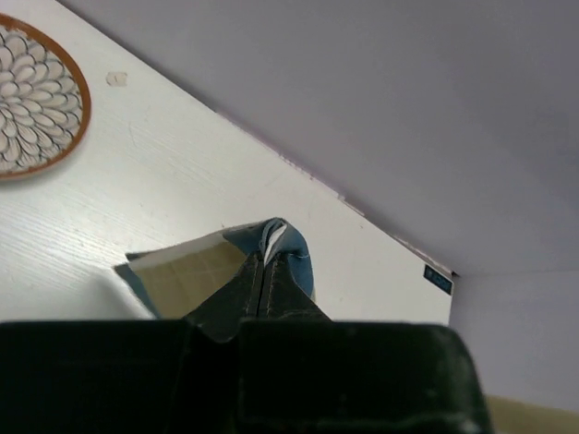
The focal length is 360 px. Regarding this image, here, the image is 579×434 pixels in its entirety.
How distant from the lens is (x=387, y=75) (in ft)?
1.484

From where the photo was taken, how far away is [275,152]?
0.660 m

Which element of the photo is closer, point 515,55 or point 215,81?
point 515,55

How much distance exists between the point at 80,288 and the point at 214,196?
0.750 ft

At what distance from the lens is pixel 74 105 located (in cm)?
46.2

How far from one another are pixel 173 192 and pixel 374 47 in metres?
0.336

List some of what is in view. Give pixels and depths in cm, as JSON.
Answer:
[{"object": "patterned plate", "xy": [30, 101], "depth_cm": 44.5}]

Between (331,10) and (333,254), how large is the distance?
1.374ft

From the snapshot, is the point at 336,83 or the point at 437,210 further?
the point at 437,210

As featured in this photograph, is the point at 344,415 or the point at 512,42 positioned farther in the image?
the point at 512,42

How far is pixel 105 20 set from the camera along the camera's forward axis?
0.505 m

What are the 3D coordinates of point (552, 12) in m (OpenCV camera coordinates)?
(0.244, -0.190, 0.341)

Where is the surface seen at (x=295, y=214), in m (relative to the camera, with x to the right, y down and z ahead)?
(0.012, -0.004, 0.657)

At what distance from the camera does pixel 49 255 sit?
0.433 metres

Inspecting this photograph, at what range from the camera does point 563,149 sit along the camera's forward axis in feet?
1.552

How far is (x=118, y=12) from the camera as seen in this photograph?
486 mm

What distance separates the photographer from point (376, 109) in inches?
19.99

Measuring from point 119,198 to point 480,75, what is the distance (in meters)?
0.478
